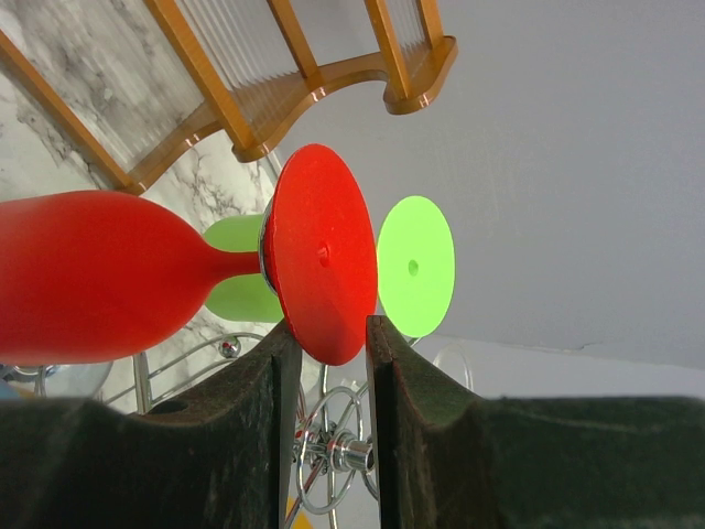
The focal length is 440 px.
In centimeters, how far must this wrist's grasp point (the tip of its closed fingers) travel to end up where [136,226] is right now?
9.4

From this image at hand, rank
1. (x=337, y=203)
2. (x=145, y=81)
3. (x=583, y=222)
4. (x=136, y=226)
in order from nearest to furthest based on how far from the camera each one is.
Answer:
1. (x=337, y=203)
2. (x=136, y=226)
3. (x=145, y=81)
4. (x=583, y=222)

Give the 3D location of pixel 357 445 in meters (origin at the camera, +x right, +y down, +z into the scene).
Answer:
(0.001, 0.081, 0.197)

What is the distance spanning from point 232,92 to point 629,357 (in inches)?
25.45

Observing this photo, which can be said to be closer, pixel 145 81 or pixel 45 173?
pixel 45 173

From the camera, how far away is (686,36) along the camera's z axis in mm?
363

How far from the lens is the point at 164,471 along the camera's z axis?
4.7 cm

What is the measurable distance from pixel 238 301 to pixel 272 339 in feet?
0.633

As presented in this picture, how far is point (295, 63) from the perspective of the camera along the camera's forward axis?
434 mm

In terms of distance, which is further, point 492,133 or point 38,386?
point 492,133

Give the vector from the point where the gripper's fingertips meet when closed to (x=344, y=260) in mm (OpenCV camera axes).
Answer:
(3, -20, 5)

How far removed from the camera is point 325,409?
0.672 feet

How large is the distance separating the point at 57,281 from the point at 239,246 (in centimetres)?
13.0

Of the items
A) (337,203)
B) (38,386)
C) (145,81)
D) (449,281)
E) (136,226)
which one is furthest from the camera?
(145,81)

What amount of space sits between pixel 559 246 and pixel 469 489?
572mm

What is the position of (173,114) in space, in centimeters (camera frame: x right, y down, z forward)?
(-20.3, -17.1, 48.2)

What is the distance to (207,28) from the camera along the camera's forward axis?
0.482 meters

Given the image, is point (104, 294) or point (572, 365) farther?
point (572, 365)

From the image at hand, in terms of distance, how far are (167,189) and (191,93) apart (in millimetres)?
117

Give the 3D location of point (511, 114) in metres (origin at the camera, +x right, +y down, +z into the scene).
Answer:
(0.170, -0.165, 0.466)

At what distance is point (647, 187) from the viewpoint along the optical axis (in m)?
0.458

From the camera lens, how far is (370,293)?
0.553ft

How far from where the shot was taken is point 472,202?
0.563 metres

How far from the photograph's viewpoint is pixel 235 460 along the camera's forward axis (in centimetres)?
6.3

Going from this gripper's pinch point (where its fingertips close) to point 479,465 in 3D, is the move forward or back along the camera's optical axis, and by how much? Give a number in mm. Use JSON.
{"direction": "back", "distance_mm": 112}

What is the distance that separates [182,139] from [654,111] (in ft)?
1.541

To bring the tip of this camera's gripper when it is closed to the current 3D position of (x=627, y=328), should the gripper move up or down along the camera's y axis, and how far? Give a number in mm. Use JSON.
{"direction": "down", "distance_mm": 68}
